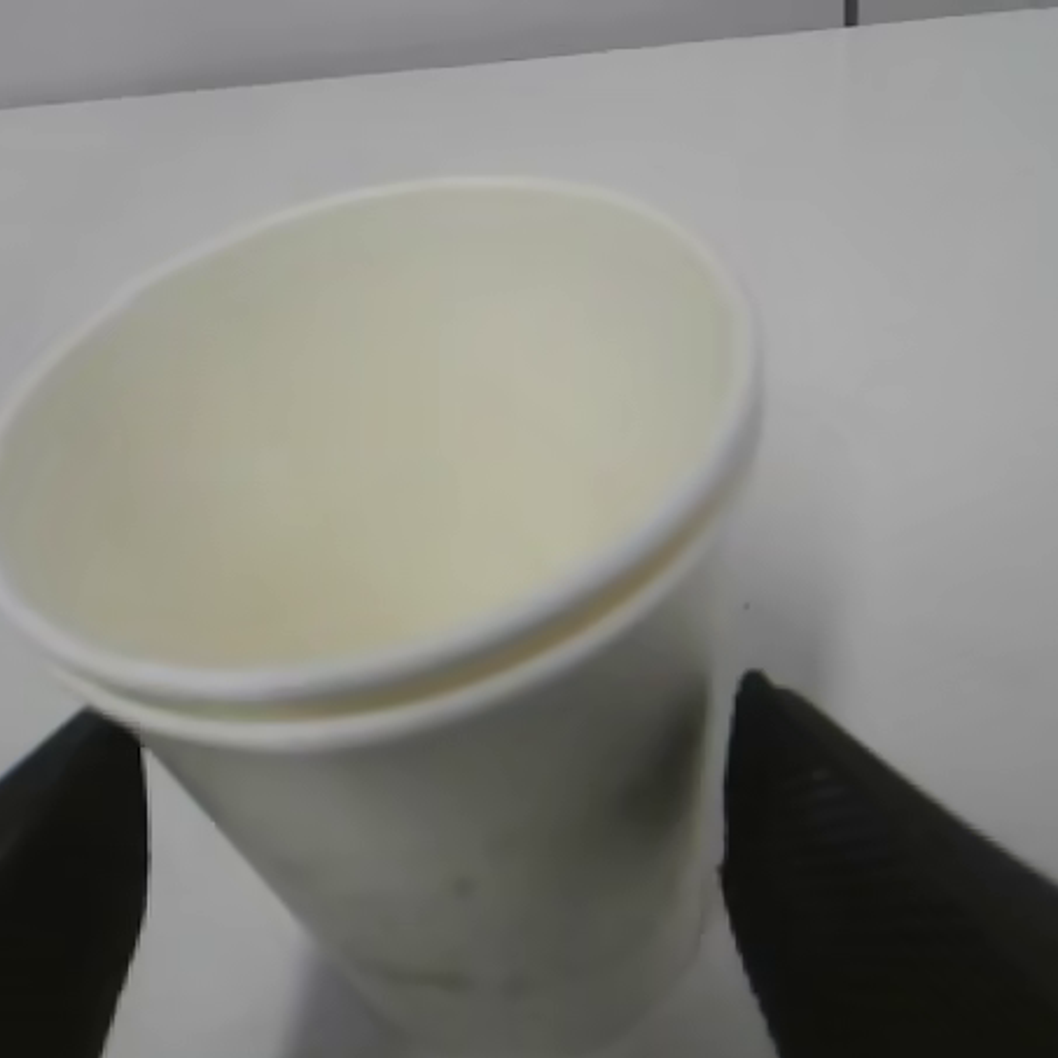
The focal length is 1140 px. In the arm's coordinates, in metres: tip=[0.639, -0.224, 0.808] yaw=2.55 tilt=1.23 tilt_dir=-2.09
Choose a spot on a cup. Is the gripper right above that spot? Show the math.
Cup: pixel (358, 507)
Spot straight below the gripper: (499, 965)
Error right in the picture ≈ -0.009 m
Error up in the picture ≈ 0.036 m
Picture right, in the arm's axes = (cos(yaw), sin(yaw)) = (cos(2.55), sin(2.55)) = (-0.830, 0.558)
Picture up, in the arm's axes = (-sin(yaw), cos(yaw)) = (-0.558, -0.830)
Move = error right × picture right + error up × picture up = -0.009 × (-0.830, 0.558) + 0.036 × (-0.558, -0.830) = (-0.013, -0.035) m
Target = tip + move = (0.639, -0.224) + (-0.013, -0.035) = (0.626, -0.259) m
Distance to move = √((-0.013)² + (-0.035)²) = 0.037 m
Lined up (within 0.02 m)? 0.037 ≥ 0.02, so no
